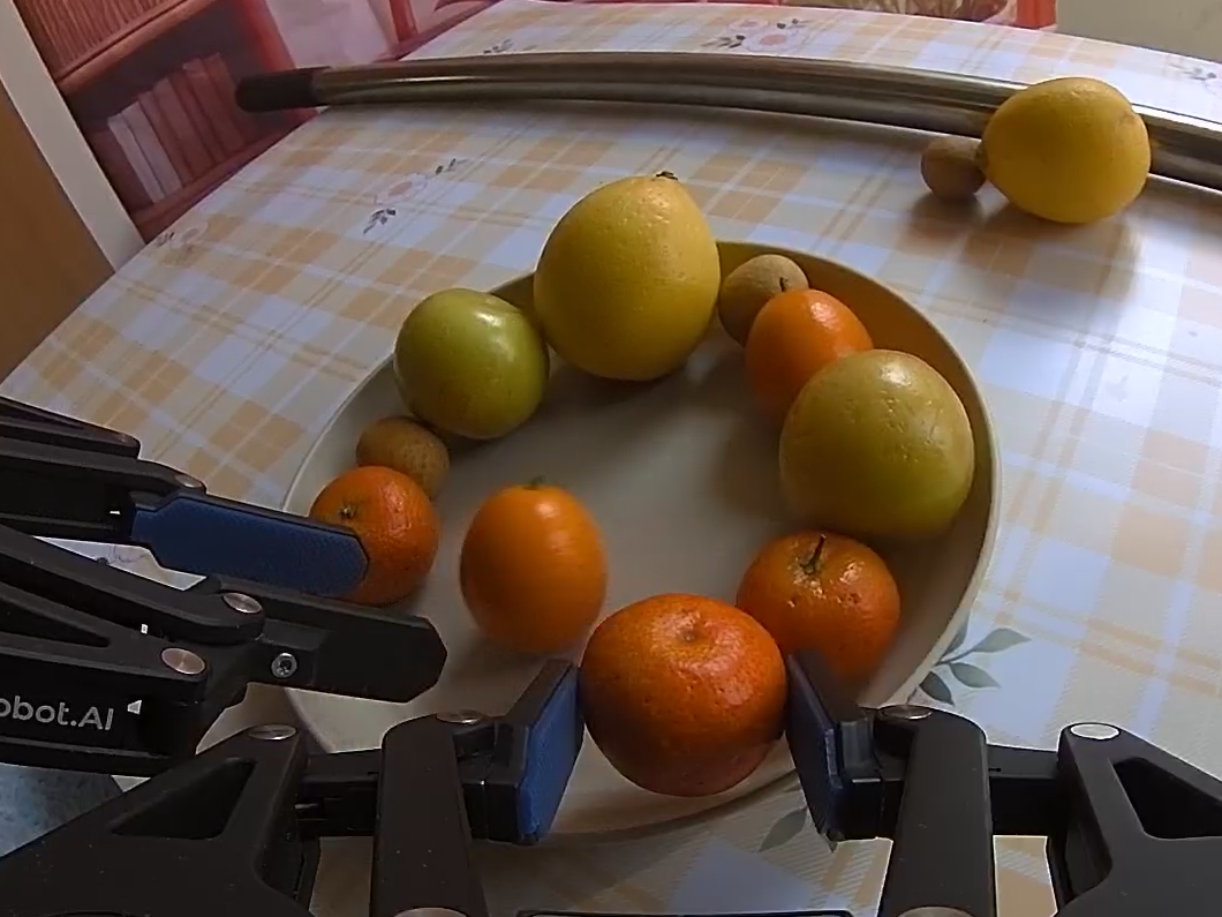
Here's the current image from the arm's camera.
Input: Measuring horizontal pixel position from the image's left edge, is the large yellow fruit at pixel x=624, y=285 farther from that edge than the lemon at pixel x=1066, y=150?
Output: no
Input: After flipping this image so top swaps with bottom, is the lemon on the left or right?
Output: right
